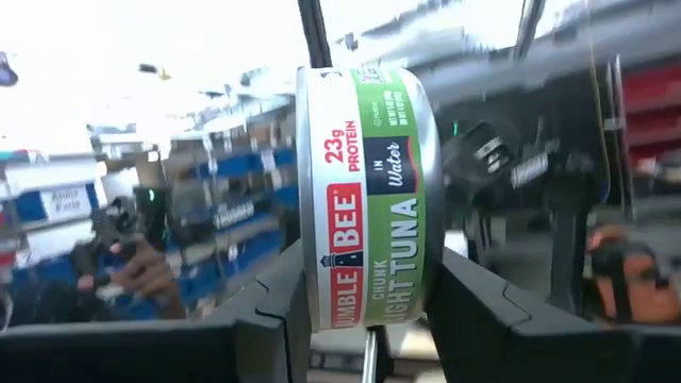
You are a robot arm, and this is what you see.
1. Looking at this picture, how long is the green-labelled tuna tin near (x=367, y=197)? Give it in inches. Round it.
3 in
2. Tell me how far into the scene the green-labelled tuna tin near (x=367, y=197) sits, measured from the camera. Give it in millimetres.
80 mm
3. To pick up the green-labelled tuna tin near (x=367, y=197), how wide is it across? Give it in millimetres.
35 mm
